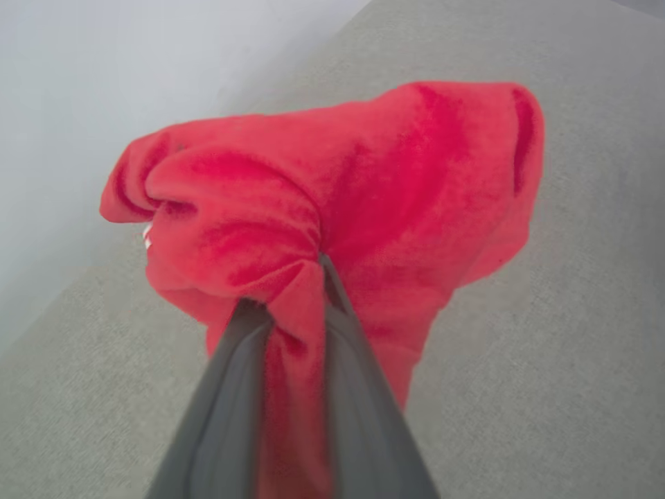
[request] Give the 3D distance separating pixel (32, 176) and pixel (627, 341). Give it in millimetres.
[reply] 594 millimetres
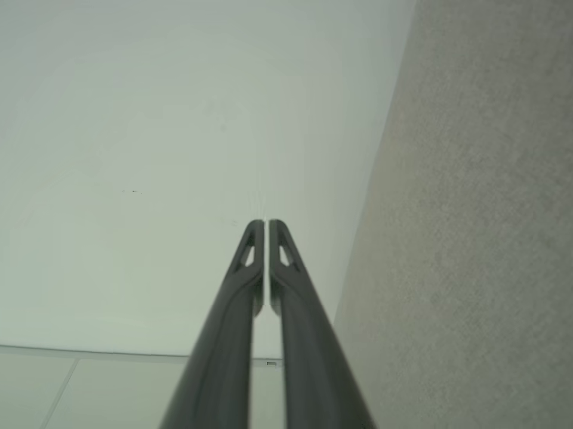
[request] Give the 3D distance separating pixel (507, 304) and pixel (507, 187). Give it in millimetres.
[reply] 65 millimetres
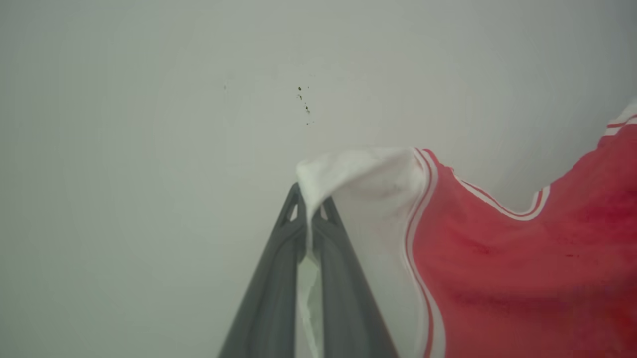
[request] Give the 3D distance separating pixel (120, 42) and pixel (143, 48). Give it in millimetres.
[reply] 28 millimetres
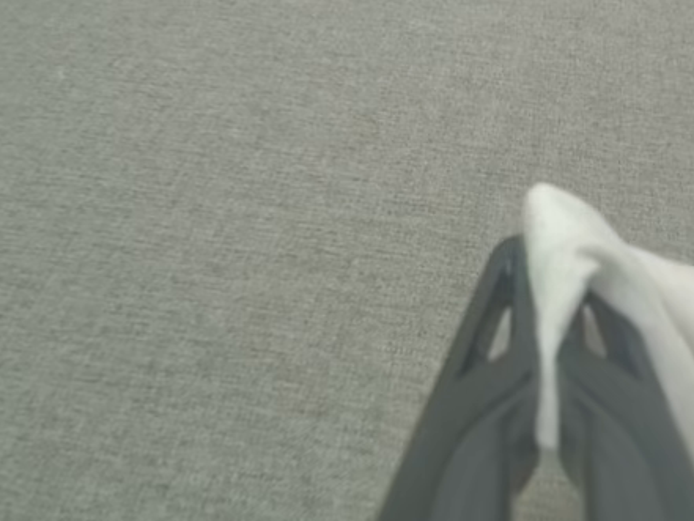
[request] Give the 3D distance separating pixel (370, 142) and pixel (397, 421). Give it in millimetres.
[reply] 99 millimetres
